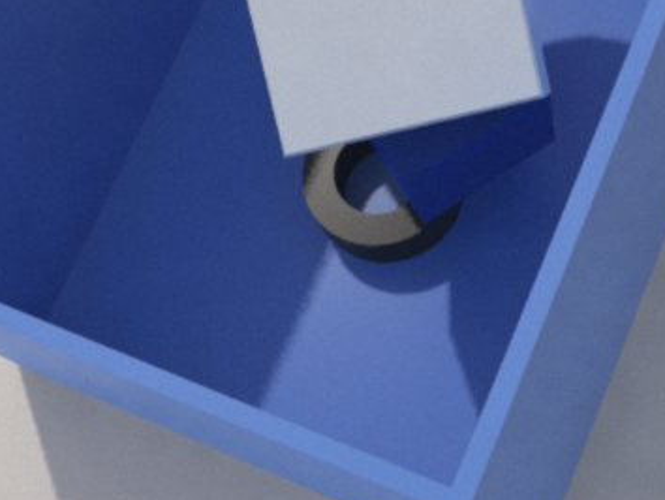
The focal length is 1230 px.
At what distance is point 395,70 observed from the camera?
29.3 cm

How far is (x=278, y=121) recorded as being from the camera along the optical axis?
300mm

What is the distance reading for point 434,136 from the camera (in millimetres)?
361

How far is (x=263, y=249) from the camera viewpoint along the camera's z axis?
439mm

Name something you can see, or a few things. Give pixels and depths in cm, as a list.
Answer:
- box (397, 32): 29.1 cm

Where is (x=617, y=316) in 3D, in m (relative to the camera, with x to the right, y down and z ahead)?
(0.082, 0.019, 0.354)

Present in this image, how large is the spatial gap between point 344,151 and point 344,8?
136mm

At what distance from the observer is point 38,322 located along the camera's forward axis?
261mm

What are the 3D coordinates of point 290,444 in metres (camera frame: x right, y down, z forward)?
(-0.008, 0.038, 0.240)

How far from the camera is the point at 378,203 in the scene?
17.11 inches

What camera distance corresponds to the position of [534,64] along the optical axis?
28.6 cm

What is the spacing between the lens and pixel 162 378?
25.0cm
